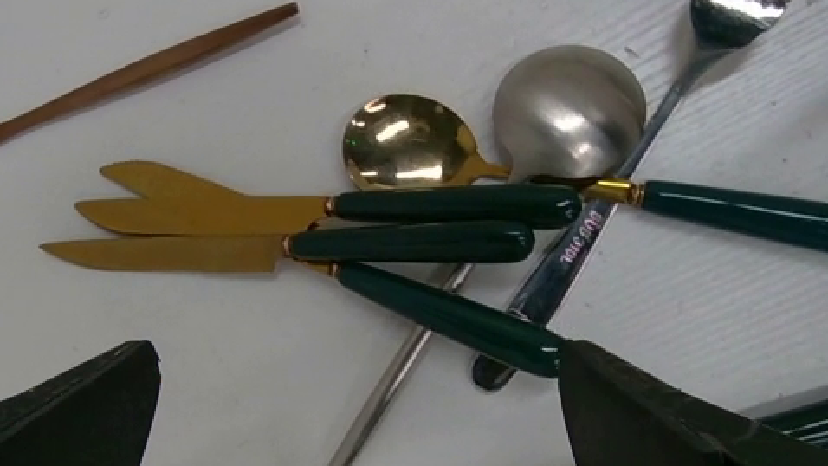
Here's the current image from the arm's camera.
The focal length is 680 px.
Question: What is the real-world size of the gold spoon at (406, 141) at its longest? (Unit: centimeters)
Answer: Estimated 4.5cm.

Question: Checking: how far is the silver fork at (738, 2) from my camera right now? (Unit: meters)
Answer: Maybe 0.206m.

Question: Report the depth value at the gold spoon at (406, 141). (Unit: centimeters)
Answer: It's 22.5cm away.

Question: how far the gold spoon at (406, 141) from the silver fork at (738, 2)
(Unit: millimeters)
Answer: It's about 111mm.

